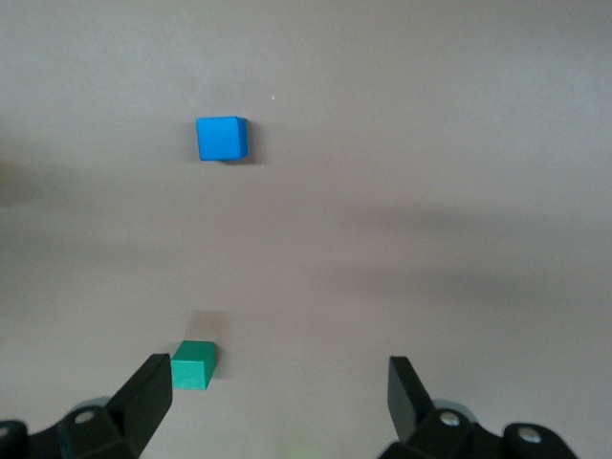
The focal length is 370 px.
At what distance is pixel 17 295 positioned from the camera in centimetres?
54.9

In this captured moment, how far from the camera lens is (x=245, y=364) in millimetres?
572

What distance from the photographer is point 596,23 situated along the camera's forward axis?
431 mm

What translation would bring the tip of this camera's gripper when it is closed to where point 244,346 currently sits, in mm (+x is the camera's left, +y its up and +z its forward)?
(87, -117, 400)

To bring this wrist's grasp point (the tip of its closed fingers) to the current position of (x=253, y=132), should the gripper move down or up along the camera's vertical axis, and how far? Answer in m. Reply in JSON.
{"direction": "up", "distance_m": 0.186}

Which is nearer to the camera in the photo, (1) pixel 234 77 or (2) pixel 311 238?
(1) pixel 234 77

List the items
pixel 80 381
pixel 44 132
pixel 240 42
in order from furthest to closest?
pixel 80 381
pixel 44 132
pixel 240 42

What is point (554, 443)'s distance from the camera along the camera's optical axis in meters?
0.094

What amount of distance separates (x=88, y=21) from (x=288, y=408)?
1.992 ft

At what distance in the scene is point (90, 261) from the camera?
1.742 feet

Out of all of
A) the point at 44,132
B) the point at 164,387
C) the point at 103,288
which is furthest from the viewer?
the point at 103,288

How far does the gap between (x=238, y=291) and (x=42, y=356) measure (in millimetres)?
338

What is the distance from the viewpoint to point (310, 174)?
487mm

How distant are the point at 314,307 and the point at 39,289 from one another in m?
0.409

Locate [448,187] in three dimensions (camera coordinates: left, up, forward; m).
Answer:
(-0.184, 0.057, 0.488)

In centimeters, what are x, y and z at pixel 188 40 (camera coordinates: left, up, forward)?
(14.5, 23.2, 44.7)

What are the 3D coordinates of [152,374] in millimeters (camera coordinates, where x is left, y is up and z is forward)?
(56, -51, 131)

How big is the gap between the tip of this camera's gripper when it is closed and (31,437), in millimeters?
90

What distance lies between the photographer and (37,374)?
58.7 cm

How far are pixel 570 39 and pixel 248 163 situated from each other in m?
0.417

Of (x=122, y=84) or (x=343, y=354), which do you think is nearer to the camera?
(x=122, y=84)

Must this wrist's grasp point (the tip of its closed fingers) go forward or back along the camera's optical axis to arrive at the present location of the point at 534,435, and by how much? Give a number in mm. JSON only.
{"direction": "back", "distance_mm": 69}

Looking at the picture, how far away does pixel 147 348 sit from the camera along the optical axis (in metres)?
0.569

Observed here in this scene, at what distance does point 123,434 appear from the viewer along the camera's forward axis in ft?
0.376

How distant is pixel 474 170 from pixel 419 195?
0.077 meters

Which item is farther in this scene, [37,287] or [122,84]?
[37,287]

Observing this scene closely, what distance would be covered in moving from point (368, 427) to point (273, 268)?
0.315m
